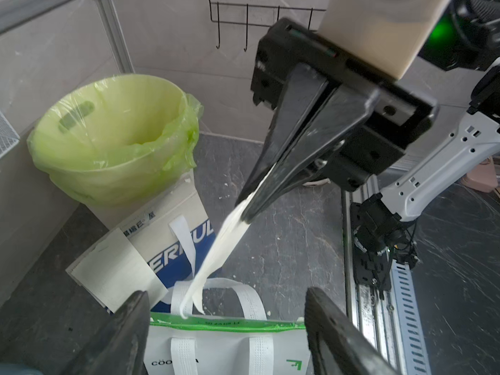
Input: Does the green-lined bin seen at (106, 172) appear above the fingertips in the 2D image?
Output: yes
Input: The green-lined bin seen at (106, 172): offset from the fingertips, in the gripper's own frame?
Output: left: 0.173 m / down: 0.072 m / forward: 0.246 m
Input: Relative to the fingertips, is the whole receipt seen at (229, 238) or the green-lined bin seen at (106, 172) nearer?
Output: whole receipt
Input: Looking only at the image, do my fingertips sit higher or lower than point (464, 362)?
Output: higher
